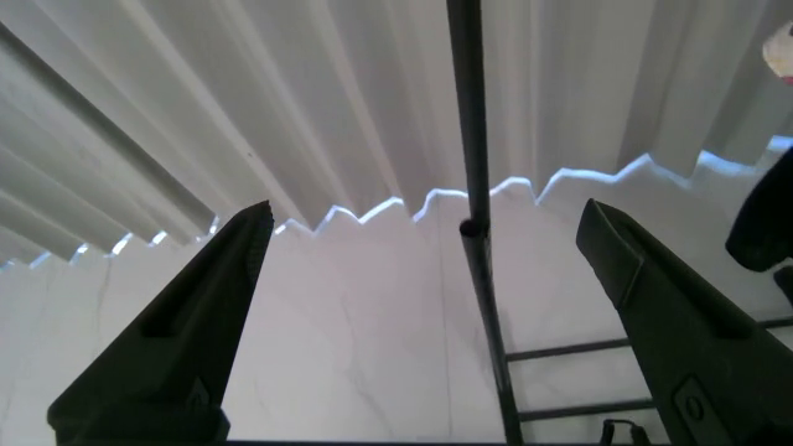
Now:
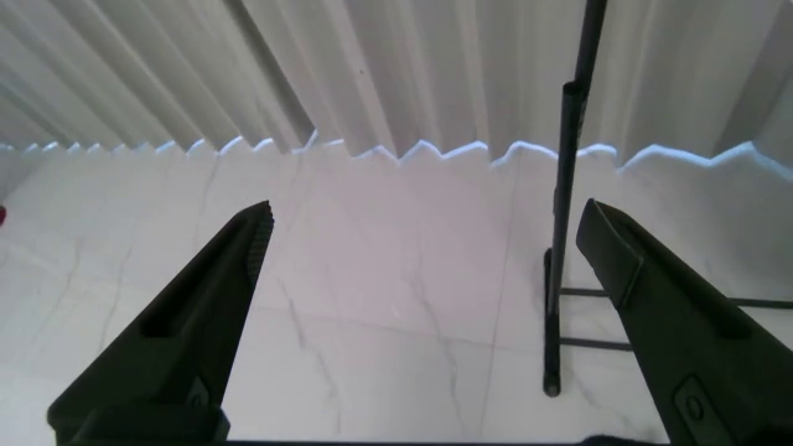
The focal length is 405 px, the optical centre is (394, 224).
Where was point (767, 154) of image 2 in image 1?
[662, 164]
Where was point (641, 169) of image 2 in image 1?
[555, 196]
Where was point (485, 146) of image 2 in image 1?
[401, 201]
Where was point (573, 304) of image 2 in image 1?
[524, 369]
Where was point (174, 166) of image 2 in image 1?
[57, 278]
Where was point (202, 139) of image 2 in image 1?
[85, 244]
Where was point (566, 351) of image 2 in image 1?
[527, 427]
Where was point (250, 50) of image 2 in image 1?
[113, 148]
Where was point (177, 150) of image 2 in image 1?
[57, 261]
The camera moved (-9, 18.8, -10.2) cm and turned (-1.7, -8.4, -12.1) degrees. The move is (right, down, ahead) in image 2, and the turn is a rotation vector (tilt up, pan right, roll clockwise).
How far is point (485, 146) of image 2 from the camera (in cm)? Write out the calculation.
Same point in image 1: (401, 201)
Lens distortion: small
Corrected for the turn = (401, 201) rotated by (1.7, 8.4, 12.1) degrees = (467, 197)
Parallax in y = 197 - 146 = 51 px
Pixels from centre = 197 - 224 = -27 px
Depth = (focal length * move down - pixels from centre * move ahead) / parallax = (405 * 18.8 - (-27) * (-10.2)) / 51 = (7614 - 275.4) / 51 = 7338.6 / 51 = 143.9 cm
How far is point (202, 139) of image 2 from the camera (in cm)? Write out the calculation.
Same point in image 1: (85, 244)
Lens distortion: small
Corrected for the turn = (85, 244) rotated by (1.7, 8.4, 12.1) degrees = (173, 177)
Parallax in y = 177 - 139 = 38 px
Pixels from centre = 177 - 224 = -47 px
Depth = (focal length * move down - pixels from centre * move ahead) / parallax = (405 * 18.8 - (-47) * (-10.2)) / 38 = (7614 - 479.4) / 38 = 7134.6 / 38 = 187.8 cm
